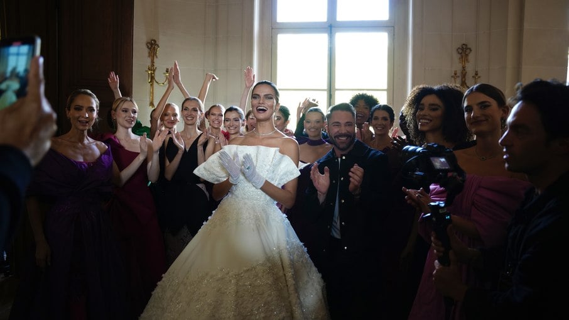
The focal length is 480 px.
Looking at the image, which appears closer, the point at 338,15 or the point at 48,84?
the point at 48,84

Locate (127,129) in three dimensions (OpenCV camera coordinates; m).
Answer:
(-1.24, -0.24, 3.79)

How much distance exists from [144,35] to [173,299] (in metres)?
4.79

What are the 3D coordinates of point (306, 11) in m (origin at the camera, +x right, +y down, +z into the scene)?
(0.34, -2.28, 7.32)

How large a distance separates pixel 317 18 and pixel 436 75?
6.57ft

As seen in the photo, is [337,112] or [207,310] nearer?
[207,310]

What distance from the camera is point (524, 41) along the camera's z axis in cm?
607

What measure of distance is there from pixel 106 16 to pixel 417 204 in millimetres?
4263

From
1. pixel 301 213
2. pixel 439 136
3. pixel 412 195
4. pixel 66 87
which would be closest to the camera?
pixel 412 195

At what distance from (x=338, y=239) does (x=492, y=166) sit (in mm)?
1053

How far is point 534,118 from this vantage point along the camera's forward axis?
155 cm

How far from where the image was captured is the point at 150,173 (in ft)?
12.0

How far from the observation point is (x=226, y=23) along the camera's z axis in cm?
694

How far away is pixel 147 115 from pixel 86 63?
1507 millimetres

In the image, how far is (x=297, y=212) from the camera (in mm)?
3580

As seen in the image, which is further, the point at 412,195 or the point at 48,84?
the point at 48,84

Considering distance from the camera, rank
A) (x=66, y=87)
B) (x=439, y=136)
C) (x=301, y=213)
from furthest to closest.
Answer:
(x=66, y=87), (x=301, y=213), (x=439, y=136)

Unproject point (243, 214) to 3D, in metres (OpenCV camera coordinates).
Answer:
(-0.24, 0.32, 2.82)

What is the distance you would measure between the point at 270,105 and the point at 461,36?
4.60 m

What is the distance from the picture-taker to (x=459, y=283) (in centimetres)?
167

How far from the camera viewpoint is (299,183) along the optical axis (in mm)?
3623

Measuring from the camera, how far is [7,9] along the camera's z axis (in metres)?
4.66

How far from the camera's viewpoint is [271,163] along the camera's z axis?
2904mm
